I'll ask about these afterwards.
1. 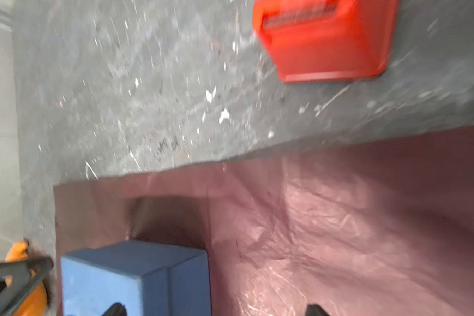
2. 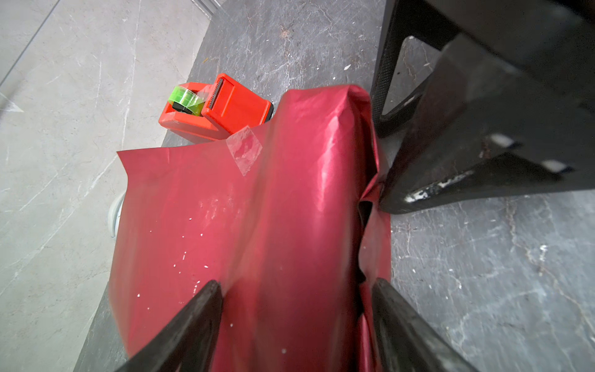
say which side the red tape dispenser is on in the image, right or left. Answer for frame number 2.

Left.

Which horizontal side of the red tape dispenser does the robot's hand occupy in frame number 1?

Left.

